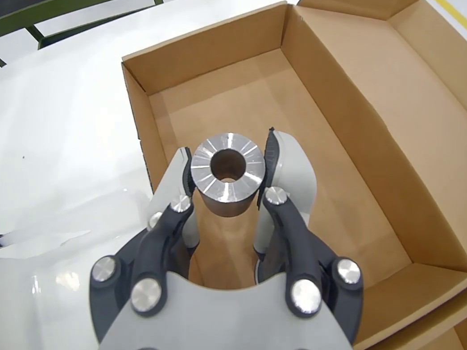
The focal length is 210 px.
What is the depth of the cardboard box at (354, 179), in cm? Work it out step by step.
Real size ≈ 32.2 cm
Opposite edges: (271, 5), (421, 317)
Size in the image = √((421 - 271)² + (317 - 5)²) = 346 px
Depth = focal length · real size / size in the image = 210 · 32.2 / 346 = 19.5 cm
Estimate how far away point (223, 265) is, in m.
0.213
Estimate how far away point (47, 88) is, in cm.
31.6
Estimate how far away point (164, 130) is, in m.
0.272
